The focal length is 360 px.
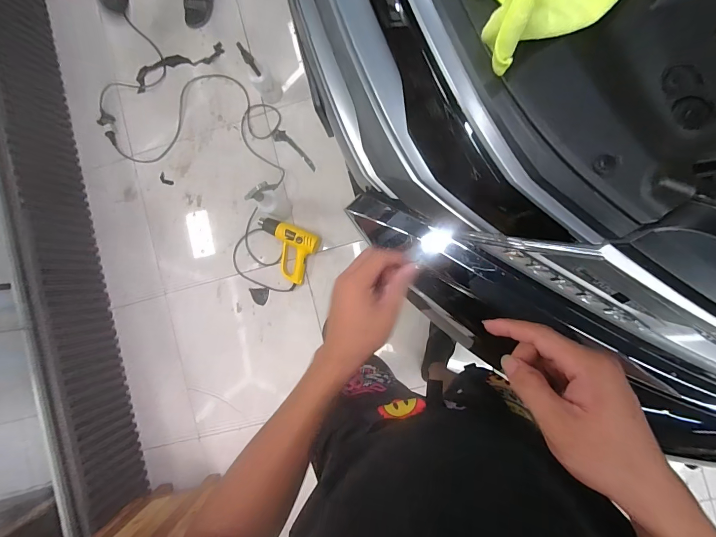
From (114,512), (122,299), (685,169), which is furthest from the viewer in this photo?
(122,299)

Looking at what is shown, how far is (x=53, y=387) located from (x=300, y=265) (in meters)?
0.919

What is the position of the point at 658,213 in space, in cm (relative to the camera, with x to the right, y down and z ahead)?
(25.6, -4.7, 30.6)

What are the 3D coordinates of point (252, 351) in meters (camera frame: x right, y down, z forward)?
(-0.427, 0.335, 1.456)

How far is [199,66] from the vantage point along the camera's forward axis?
1.496 metres

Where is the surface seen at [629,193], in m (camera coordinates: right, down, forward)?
(0.235, -0.065, 0.311)

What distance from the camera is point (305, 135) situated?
1410mm

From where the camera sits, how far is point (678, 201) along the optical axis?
0.973ft

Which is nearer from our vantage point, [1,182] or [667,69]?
[667,69]

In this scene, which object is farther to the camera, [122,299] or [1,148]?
[122,299]

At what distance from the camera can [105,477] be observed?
1.325 m

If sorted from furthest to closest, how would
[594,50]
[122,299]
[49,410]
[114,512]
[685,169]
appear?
[122,299]
[114,512]
[49,410]
[594,50]
[685,169]

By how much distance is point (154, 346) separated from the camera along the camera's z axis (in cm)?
151.2

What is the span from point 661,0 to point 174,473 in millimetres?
1857

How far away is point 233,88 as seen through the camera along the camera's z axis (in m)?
1.456

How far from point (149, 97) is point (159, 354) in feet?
3.486

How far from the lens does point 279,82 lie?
1382 millimetres

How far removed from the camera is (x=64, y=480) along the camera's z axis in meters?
1.229

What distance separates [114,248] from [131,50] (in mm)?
822

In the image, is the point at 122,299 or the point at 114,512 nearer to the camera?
the point at 114,512

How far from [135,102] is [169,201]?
447 mm

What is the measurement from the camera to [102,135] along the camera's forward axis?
1495 millimetres

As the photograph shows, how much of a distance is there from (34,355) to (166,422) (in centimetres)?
53.3
